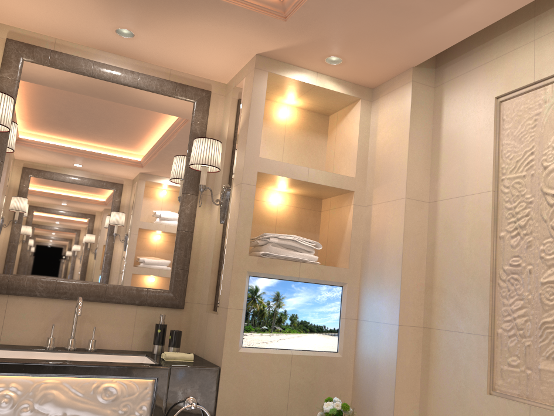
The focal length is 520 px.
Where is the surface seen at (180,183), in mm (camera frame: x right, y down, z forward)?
(-566, -141, 3049)

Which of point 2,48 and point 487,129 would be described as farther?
point 2,48

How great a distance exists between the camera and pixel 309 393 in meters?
2.72

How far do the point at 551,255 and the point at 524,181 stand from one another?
1.15ft

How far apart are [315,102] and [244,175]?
2.63 ft

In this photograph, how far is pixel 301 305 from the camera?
9.11 feet

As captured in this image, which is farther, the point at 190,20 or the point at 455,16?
the point at 190,20

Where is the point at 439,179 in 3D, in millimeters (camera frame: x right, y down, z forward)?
(839, -145, 2666)

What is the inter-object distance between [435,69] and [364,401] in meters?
1.82

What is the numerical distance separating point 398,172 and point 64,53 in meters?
1.92

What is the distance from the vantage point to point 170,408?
241 centimetres

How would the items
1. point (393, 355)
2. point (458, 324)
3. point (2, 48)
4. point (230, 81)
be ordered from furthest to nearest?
point (230, 81) > point (2, 48) > point (393, 355) > point (458, 324)

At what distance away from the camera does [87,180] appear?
9.31 ft

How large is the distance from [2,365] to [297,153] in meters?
1.97

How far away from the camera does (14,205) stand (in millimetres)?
2678

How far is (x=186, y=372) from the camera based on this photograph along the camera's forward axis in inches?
97.0

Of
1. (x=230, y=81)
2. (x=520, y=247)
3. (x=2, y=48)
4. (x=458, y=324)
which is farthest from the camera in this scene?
(x=230, y=81)

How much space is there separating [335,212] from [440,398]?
1192 millimetres

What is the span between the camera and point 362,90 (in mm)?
3084

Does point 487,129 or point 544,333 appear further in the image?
point 487,129

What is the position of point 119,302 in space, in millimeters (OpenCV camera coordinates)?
(-849, 510, 2821)

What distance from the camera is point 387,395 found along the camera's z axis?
2539 mm

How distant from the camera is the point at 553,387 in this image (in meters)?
1.94
